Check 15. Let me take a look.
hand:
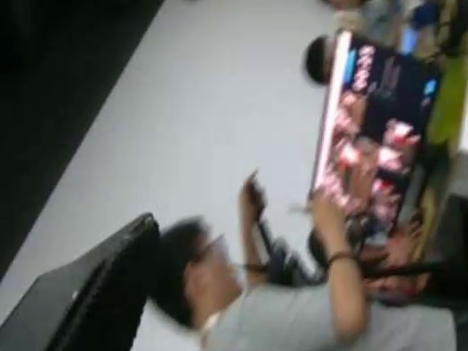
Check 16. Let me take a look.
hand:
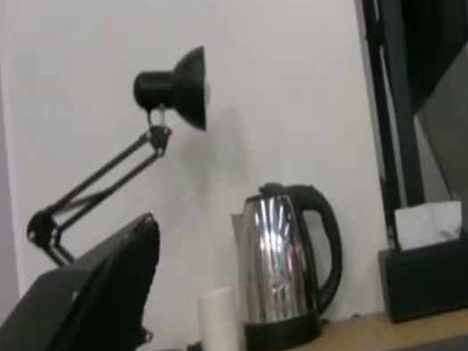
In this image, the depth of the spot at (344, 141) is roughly 0.9 metres.
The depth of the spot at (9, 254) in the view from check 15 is 3.5 metres.
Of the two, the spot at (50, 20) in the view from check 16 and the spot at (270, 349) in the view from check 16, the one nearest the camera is the spot at (270, 349) in the view from check 16.
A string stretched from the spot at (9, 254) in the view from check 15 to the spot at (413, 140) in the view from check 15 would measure 3.1 metres.
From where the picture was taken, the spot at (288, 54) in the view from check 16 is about 1.0 metres away.
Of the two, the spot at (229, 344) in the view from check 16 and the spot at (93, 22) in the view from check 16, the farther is the spot at (93, 22) in the view from check 16.
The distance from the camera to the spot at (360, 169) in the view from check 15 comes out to 1.4 metres.
